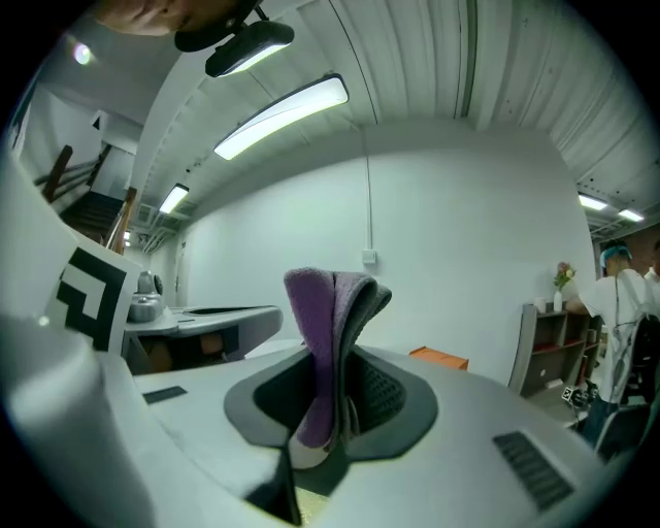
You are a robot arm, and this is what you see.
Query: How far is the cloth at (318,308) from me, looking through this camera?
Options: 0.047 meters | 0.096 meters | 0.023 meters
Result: 0.096 meters
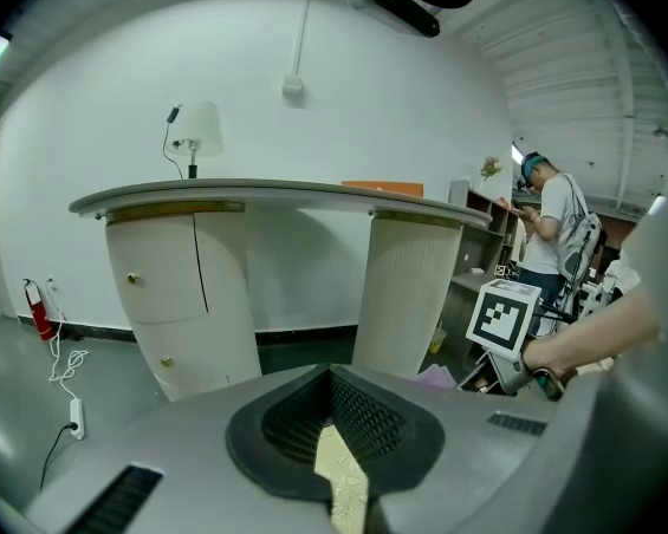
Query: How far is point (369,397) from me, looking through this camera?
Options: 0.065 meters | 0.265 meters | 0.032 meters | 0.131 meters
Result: 0.065 meters
